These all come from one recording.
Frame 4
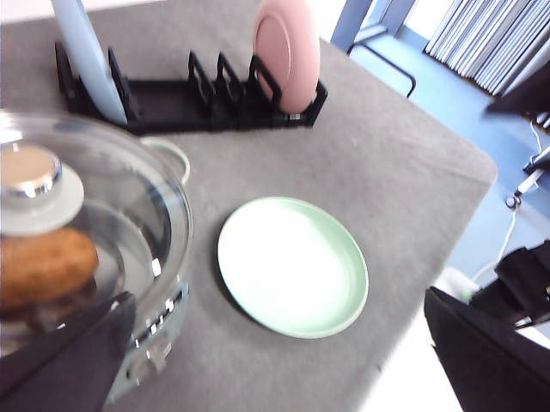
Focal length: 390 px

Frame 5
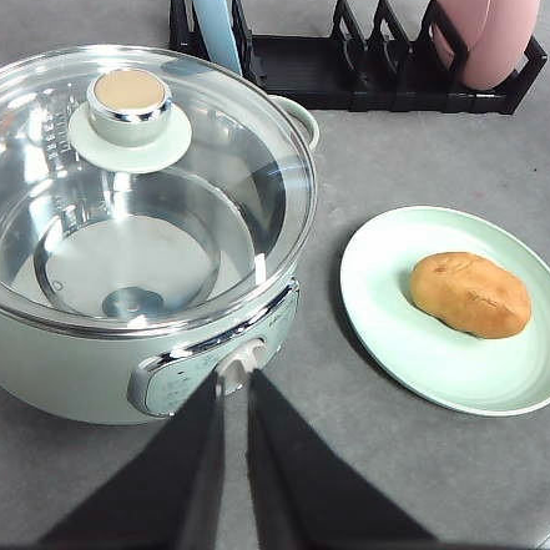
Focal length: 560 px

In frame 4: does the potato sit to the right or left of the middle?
left
